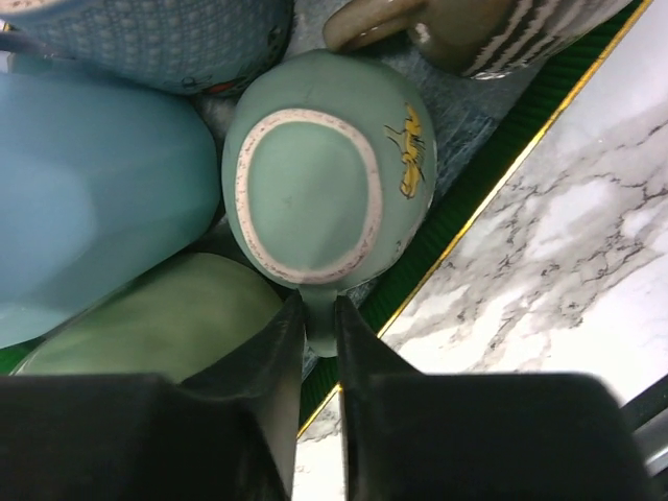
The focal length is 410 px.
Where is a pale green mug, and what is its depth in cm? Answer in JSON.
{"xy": [147, 314], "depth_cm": 13.1}
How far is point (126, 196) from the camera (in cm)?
11.4
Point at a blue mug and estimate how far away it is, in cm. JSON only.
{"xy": [93, 198], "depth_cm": 10.2}
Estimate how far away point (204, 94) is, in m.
0.168
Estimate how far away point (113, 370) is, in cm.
10.9
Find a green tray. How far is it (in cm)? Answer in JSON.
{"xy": [475, 183], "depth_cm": 15.9}
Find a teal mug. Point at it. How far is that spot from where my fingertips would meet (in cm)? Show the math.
Where the fingertips would meet: pixel (320, 307), depth ≈ 14.9 cm
Teal mug: pixel (314, 192), depth ≈ 11.6 cm
Ahead = object depth - fingertip depth = 11.6 - 14.9 = -3.3 cm
Right of the fingertips ≈ 0.0 cm
Down from the fingertips ≈ -3.7 cm
Straight-line distance = √(ahead² + right² + down²) = √((-3.3)² + 0.0² + (-3.7)²) = 5.0 cm
